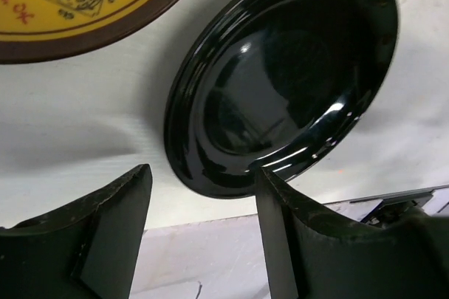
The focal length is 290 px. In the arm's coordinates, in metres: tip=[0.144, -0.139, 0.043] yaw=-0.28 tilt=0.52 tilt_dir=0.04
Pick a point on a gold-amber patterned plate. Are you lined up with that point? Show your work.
Gold-amber patterned plate: pixel (49, 9)
Spot straight below the gripper: (187, 150)
Gap right in the picture ≈ -0.043 m
Gap up in the picture ≈ 0.082 m
Picture right, in the arm's axes = (cos(yaw), sin(yaw)) = (cos(-0.28), sin(-0.28)) = (0.961, -0.276)
Picture up, in the arm's axes = (-sin(yaw), cos(yaw)) = (0.276, 0.961)
Move = gap right × picture right + gap up × picture up = -0.043 × (0.961, -0.276) + 0.082 × (0.276, 0.961) = (-0.019, 0.091) m
New position = tip + move = (0.144, -0.139) + (-0.019, 0.091) = (0.125, -0.048) m
Distance to move = √((-0.019)² + 0.091²) = 0.093 m
Lined up (within 0.02 m)? 0.093 ≥ 0.02, so no
